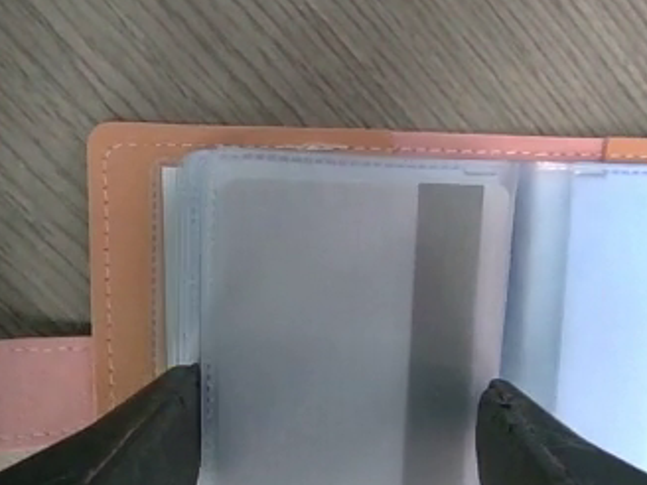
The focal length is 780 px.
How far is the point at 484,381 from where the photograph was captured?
14.8 centimetres

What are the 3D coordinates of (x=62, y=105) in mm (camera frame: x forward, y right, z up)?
(151, -50, 26)

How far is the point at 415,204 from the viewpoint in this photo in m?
0.14

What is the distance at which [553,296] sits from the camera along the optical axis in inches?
5.89

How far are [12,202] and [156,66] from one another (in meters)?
0.04

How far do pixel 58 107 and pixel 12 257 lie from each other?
0.03 m

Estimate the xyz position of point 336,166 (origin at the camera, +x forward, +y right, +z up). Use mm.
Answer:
(139, 2, 13)

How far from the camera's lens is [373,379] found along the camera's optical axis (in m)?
0.14

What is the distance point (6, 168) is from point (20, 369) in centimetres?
3.9

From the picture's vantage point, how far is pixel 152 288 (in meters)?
0.15

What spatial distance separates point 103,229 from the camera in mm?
152

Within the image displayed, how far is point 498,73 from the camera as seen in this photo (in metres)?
0.15

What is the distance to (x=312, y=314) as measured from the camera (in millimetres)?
142

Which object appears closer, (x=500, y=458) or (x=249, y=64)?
(x=500, y=458)

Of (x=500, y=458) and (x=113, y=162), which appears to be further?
(x=113, y=162)

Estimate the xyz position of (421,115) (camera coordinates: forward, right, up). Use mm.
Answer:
(154, 19, 25)

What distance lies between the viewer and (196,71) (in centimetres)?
15.1

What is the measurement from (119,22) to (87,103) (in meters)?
0.02
